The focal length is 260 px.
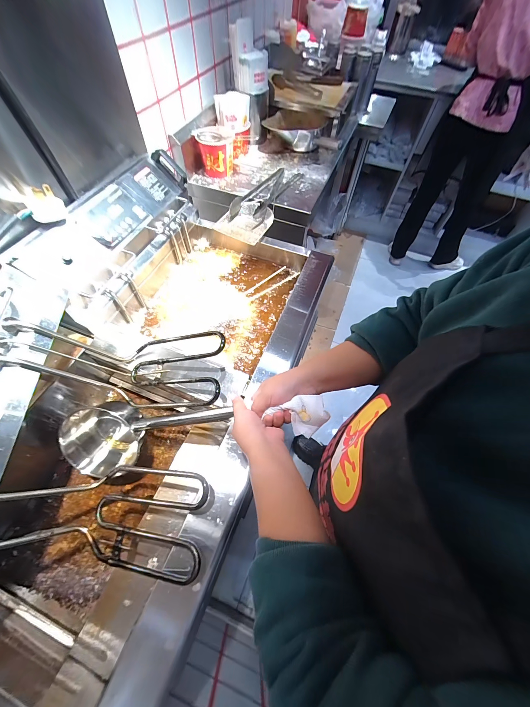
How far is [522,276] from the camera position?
18.9 cm

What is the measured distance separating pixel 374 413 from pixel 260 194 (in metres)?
0.90

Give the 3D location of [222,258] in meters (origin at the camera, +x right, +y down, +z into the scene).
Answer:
(-0.137, -0.306, 0.849)

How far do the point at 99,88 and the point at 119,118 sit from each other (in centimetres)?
6.4

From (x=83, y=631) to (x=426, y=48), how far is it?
2.69m

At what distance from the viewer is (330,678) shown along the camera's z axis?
0.576 feet

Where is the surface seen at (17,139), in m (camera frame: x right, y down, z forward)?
(-0.464, -0.400, 0.493)

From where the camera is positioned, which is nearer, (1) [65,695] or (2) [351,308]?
(1) [65,695]

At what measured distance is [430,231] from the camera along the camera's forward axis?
1.83 m

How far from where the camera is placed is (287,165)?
100.9cm

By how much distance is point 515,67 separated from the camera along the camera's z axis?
1028 millimetres

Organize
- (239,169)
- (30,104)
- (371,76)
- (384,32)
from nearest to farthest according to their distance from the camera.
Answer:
(30,104) < (239,169) < (371,76) < (384,32)

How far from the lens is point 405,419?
16.3 centimetres

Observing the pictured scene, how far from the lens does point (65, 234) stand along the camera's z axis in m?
0.55

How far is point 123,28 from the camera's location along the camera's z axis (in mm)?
700

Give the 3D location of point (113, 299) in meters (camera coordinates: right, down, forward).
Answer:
(-0.363, -0.129, 0.631)

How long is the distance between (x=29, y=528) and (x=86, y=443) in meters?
0.21

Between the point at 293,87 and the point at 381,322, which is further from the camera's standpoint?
the point at 293,87

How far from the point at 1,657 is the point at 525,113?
230.2 cm

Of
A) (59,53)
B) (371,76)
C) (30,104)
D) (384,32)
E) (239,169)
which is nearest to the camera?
(59,53)

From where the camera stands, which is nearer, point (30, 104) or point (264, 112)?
point (30, 104)

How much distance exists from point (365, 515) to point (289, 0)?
1923mm

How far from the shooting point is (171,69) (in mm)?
755
